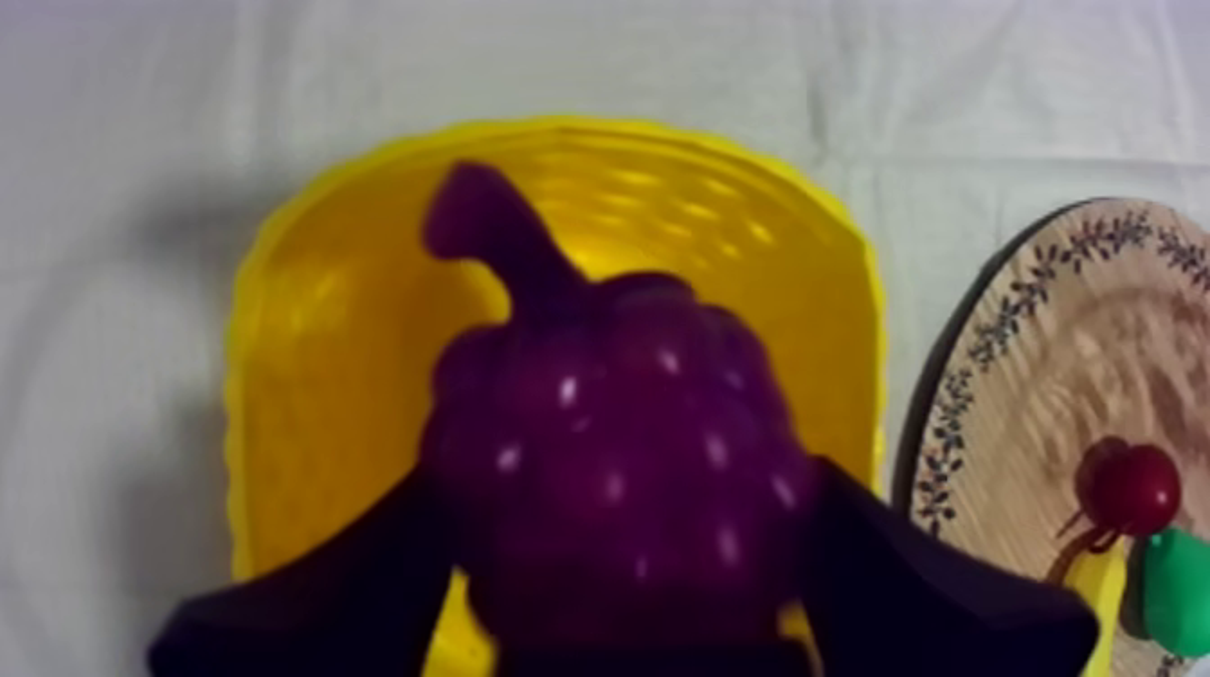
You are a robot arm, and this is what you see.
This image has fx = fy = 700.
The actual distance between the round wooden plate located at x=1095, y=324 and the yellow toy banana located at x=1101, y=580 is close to 13.9 cm.
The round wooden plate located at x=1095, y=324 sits 31.1 cm from the camera.
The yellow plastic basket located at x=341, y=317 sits 23.0 cm from the camera.
